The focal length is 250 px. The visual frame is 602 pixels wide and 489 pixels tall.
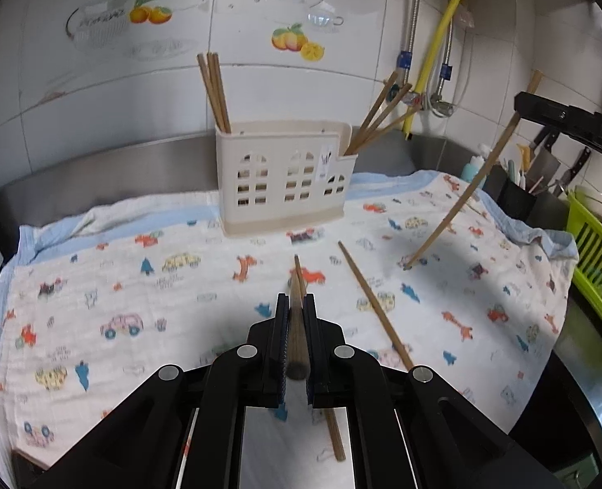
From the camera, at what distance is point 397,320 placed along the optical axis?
0.26 m

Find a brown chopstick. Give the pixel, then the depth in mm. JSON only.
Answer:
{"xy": [297, 321], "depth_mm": 121}

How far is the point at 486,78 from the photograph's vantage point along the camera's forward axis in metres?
0.42

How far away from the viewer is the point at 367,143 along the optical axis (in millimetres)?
334

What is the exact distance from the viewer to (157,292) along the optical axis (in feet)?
0.81

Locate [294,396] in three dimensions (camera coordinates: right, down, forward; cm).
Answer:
(-0.5, 12.9, 18.8)

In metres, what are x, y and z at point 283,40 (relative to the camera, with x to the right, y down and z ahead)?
(-0.027, -0.329, 0.313)

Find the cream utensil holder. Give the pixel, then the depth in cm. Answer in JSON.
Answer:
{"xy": [285, 180], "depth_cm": 31.2}

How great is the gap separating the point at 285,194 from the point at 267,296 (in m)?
0.14

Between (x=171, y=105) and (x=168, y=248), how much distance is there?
21.6 centimetres

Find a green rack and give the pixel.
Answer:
(591, 268)

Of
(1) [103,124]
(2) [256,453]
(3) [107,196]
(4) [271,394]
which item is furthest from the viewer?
(3) [107,196]

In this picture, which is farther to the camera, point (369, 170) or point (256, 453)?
point (369, 170)

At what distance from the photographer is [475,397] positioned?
18.2 cm

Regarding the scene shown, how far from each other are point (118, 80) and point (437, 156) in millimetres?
771

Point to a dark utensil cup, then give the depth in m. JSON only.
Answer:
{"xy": [513, 193], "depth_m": 0.462}

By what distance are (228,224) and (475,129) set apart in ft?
2.23

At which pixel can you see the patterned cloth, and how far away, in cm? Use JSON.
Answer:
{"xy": [128, 292], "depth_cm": 23.8}

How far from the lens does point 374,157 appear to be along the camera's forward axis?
533 mm

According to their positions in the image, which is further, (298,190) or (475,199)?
(475,199)

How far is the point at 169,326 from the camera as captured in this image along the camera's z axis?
0.22 m

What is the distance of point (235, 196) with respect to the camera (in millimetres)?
302
